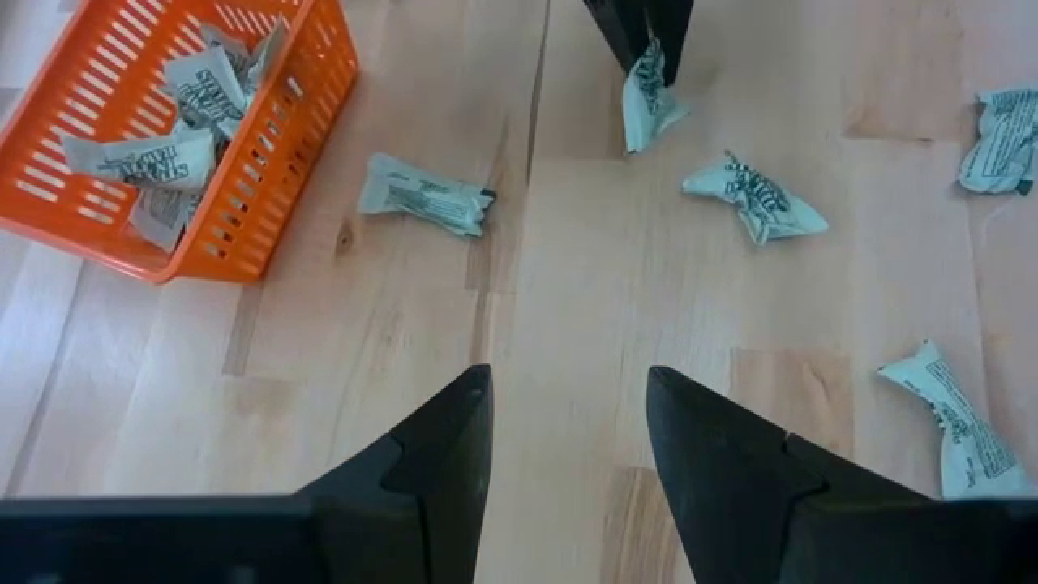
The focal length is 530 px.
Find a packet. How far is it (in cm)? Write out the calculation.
Pixel: (776, 216)
Opposite edges: (744, 221), (772, 181)
Span in pixels = sqrt((772 - 744)**2 + (221 - 181)**2) = 49 px
Real span ~ 1.9 cm
Depth = focal length * real span / span in pixels = 530 * 1.9 / 49 = 20.6 cm
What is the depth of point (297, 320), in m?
0.236
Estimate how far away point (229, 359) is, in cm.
23.7
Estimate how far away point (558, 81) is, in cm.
24.6
